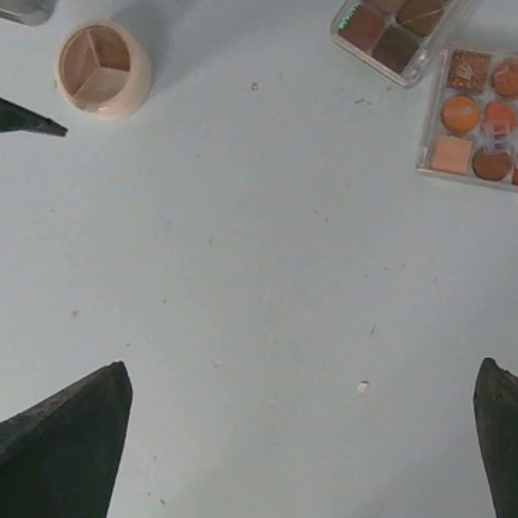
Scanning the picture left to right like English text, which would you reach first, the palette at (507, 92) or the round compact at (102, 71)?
The round compact
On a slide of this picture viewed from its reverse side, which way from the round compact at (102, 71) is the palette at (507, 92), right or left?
Left
